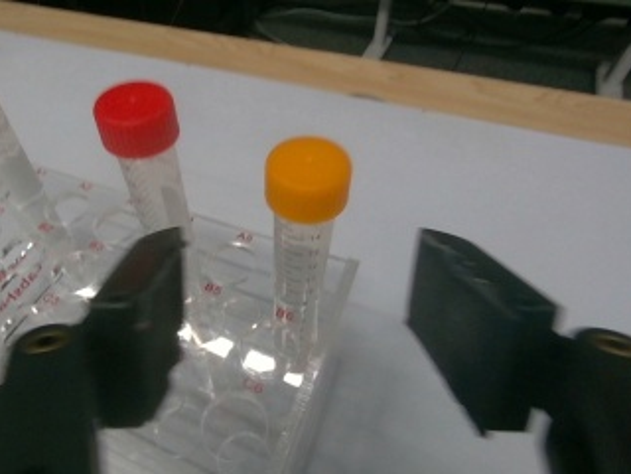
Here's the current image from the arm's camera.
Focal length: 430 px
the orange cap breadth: 0.020 m
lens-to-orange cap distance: 0.102 m
